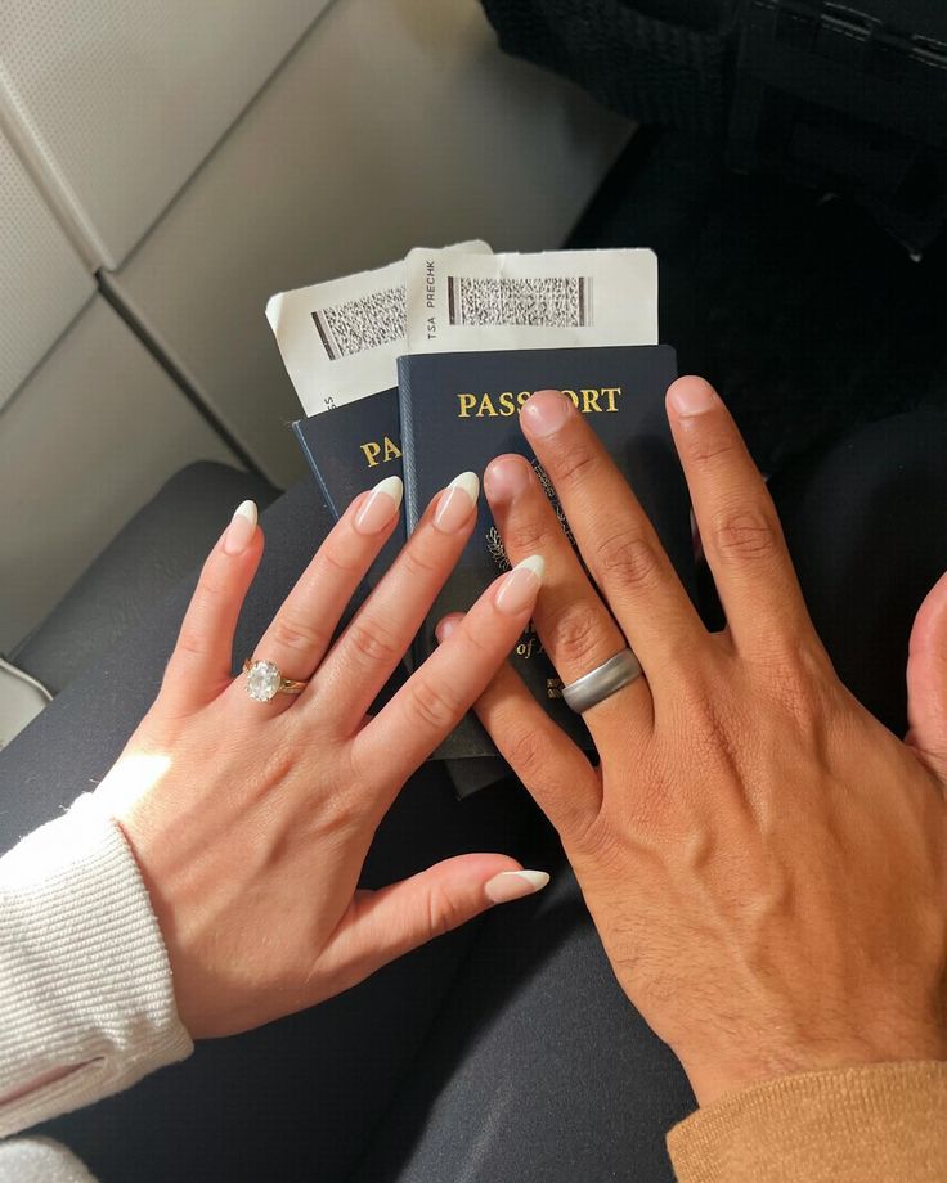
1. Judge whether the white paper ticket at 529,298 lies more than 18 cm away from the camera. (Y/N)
Y.
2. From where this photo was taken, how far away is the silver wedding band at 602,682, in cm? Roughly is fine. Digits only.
38
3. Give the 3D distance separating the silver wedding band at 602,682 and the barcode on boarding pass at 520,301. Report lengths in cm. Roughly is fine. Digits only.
13
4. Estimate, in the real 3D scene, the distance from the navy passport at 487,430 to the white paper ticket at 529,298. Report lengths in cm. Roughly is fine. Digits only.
6
